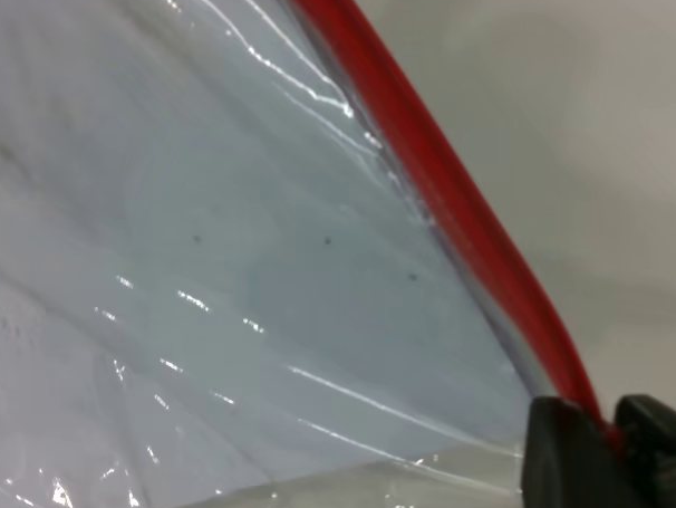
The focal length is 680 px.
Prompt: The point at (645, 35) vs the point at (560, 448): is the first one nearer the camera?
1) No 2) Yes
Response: 1) No

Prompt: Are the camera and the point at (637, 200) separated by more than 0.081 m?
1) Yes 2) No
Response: 1) Yes

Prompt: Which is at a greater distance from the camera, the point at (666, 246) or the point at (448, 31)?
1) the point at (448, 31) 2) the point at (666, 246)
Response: 1) the point at (448, 31)

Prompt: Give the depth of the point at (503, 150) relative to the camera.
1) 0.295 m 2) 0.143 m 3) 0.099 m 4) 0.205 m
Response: 4) 0.205 m

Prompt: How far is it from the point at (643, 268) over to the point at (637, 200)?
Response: 0.020 m.

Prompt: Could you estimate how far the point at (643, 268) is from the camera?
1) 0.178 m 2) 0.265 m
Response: 1) 0.178 m

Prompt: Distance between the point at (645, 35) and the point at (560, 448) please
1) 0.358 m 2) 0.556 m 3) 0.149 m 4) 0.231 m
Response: 3) 0.149 m

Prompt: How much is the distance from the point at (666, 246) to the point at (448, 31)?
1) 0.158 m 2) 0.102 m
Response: 2) 0.102 m

